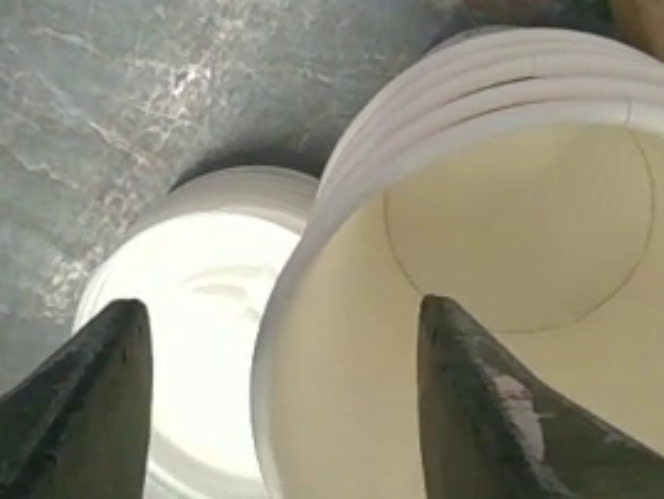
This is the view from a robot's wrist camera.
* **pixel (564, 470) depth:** 89 millimetres
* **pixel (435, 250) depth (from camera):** 223 millimetres
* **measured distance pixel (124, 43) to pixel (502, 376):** 234 millimetres
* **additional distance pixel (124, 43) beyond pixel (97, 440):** 215 millimetres
